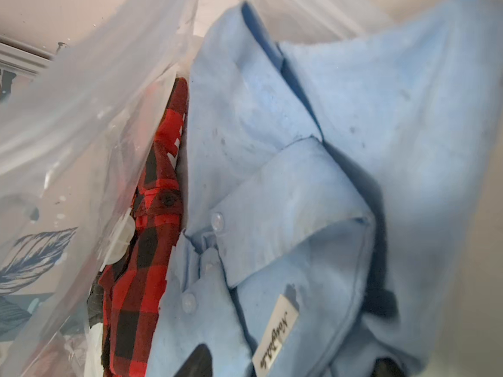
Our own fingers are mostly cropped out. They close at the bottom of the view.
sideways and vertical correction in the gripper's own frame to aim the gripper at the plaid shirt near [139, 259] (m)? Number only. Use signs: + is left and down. [0.146, 0.098]
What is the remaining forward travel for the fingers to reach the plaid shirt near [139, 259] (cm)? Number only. 17.0
